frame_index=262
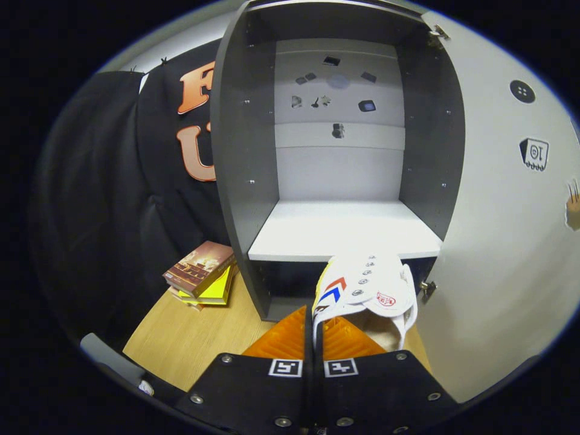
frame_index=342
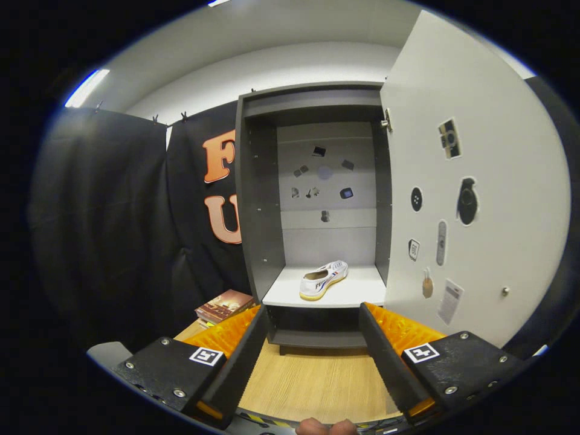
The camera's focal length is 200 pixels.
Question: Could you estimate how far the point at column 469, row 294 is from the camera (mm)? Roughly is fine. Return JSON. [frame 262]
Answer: {"answer_mm": 167}

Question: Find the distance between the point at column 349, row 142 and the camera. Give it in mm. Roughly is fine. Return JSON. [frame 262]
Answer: {"answer_mm": 461}

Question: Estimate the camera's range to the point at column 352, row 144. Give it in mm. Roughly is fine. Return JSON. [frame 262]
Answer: {"answer_mm": 461}

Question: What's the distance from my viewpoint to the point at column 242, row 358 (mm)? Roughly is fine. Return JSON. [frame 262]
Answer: {"answer_mm": 64}

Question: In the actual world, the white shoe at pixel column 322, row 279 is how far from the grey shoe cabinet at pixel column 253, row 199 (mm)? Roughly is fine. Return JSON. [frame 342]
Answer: {"answer_mm": 307}

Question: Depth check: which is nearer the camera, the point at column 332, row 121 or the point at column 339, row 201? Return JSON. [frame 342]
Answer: {"answer": "point at column 332, row 121"}

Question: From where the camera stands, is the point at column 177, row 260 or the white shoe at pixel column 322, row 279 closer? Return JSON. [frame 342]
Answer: {"answer": "white shoe at pixel column 322, row 279"}

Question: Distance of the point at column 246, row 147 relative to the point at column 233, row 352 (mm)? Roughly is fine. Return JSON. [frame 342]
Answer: {"answer_mm": 480}

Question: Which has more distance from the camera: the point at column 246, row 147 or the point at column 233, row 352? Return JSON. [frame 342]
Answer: {"answer": "point at column 246, row 147"}

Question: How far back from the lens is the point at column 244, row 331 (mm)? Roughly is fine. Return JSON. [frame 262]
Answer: {"answer_mm": 455}

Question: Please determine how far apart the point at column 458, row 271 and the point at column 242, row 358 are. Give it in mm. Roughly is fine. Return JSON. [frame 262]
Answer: {"answer_mm": 308}

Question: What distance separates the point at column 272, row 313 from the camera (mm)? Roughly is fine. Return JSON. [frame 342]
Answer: {"answer_mm": 577}

